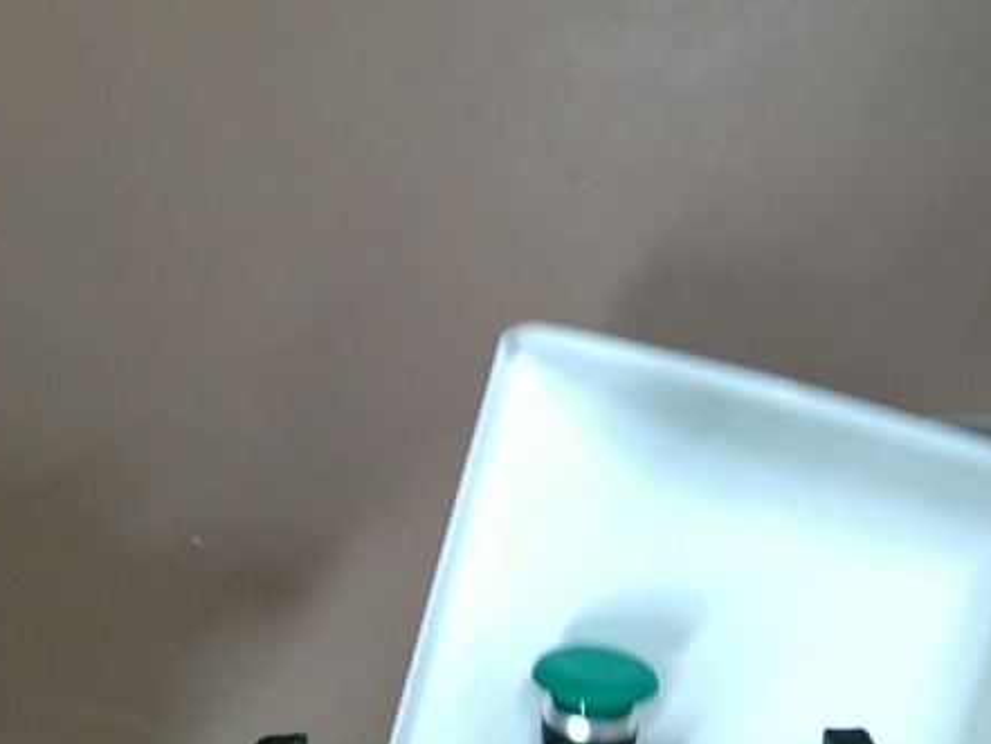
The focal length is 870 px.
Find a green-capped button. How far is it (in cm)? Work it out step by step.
Position in the image: (589, 679)
Edge pixels: (535, 682), (657, 682)
Apparent size = 657 - 535 = 122 px
Physical size ≈ 3.6 cm
Distance = focal length · physical size / apparent size = 870 · 3.6 / 122 = 25.7 cm
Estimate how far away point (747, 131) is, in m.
0.358
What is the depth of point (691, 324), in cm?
36.2
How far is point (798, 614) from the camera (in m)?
0.292
